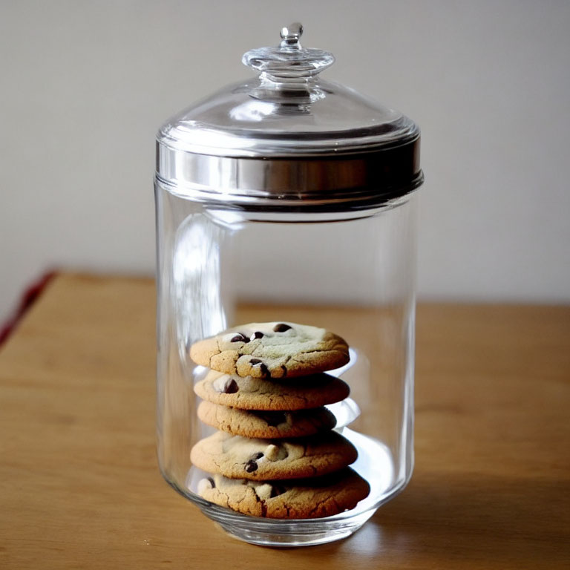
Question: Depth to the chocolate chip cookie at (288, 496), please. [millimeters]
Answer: 601 millimeters

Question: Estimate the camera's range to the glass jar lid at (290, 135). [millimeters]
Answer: 570 millimeters

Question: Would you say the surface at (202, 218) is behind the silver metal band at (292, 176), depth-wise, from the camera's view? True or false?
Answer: true

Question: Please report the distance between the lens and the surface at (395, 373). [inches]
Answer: 26.6 inches

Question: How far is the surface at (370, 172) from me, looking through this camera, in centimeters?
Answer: 57.9 centimeters

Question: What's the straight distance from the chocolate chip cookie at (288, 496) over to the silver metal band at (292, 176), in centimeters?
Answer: 14.8 centimeters

